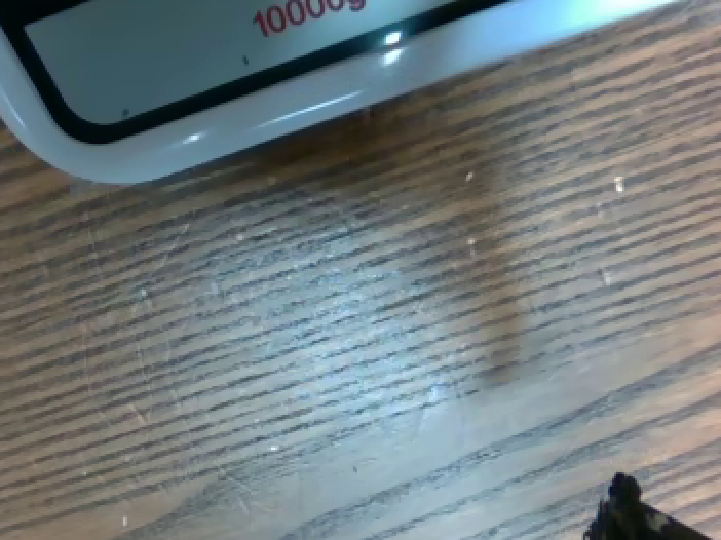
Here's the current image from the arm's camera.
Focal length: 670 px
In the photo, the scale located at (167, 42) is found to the left of the gripper.
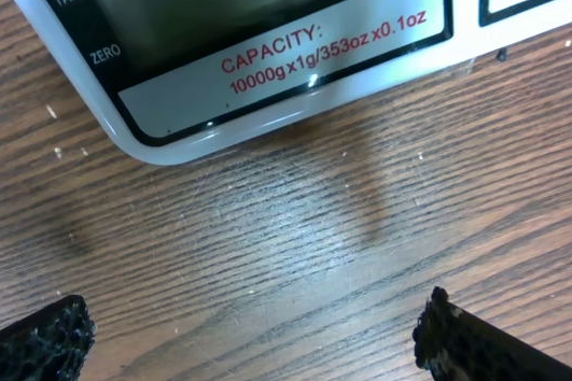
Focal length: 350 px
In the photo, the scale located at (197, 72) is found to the left of the gripper.
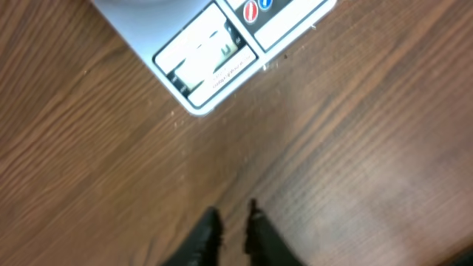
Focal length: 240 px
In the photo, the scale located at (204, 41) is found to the left of the gripper.
